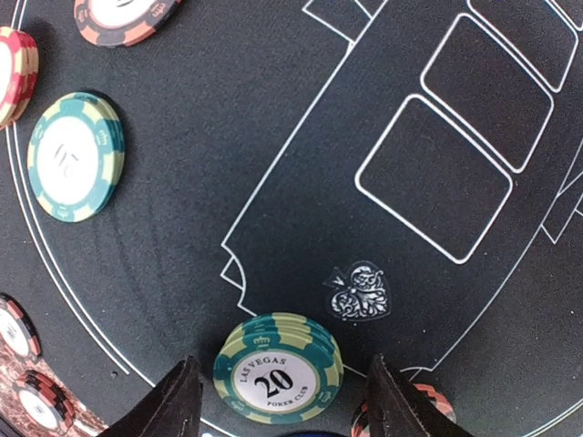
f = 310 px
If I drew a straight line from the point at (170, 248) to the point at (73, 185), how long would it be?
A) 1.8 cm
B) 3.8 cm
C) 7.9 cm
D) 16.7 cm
B)
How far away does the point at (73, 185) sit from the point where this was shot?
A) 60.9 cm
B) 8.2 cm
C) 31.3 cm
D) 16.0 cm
B)
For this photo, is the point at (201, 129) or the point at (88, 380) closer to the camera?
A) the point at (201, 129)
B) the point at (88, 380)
A)
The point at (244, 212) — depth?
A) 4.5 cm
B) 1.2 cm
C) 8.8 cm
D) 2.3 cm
C)
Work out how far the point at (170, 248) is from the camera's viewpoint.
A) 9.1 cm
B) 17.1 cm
A)
